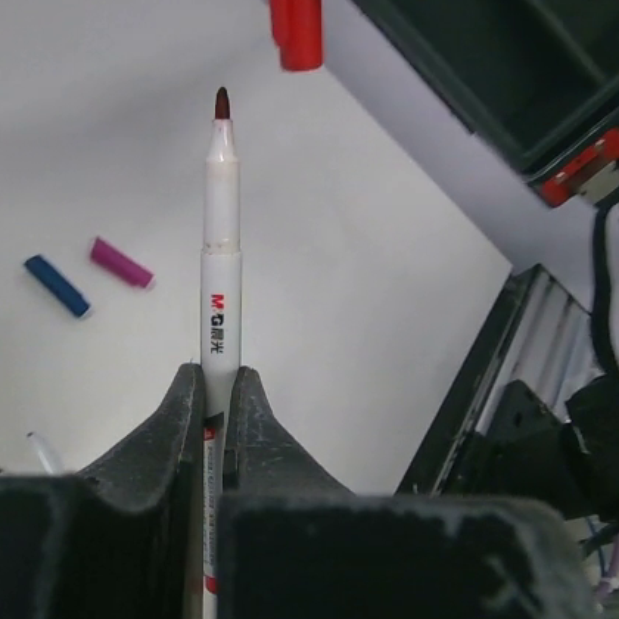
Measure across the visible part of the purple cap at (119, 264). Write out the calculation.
Real size ≈ 4.0 cm
Endpoints: (93, 247), (150, 285)
Size in pixels = sqrt((150 - 93)^2 + (285 - 247)^2) = 69 px
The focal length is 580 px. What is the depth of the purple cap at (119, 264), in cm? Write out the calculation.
Depth = focal length * real size / size in pixels = 580 * 4.0 / 69 = 33.6 cm
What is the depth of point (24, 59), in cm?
40.0
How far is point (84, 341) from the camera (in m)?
0.323
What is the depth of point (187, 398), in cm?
11.9
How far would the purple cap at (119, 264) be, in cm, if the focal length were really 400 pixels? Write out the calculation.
Depth = focal length * real size / size in pixels = 400 * 4.0 / 69 = 23.2 cm
